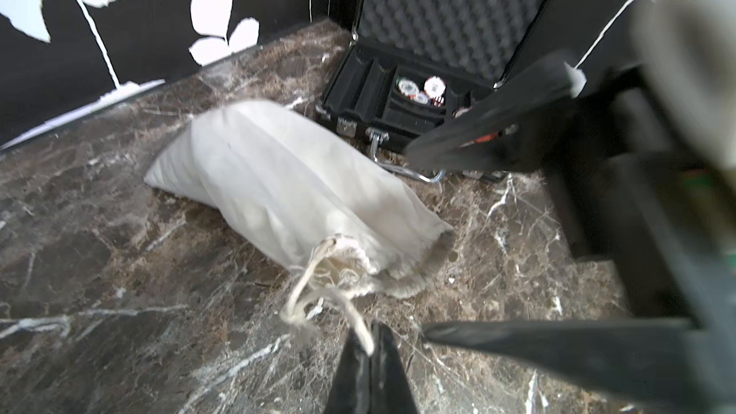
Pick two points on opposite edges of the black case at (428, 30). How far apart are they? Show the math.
Actual size ≈ 30.2 cm
Edge pixels: (357, 8), (516, 58)
Size in the image = √((516 - 357)² + (58 - 8)²) = 167 px
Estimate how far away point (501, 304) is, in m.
0.342
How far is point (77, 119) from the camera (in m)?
0.383
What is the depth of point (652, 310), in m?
0.089
